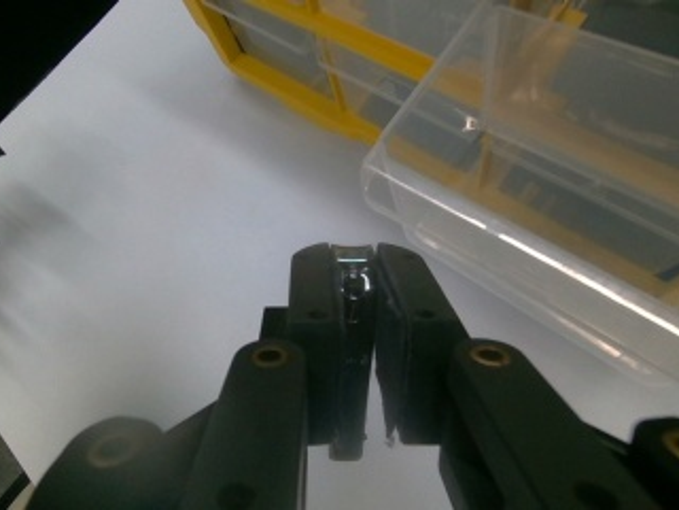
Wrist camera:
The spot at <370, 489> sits 28.9cm from the camera.
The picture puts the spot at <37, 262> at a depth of 40.0cm.
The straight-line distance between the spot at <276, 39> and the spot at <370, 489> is 29.9cm.
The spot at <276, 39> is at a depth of 30.7cm.
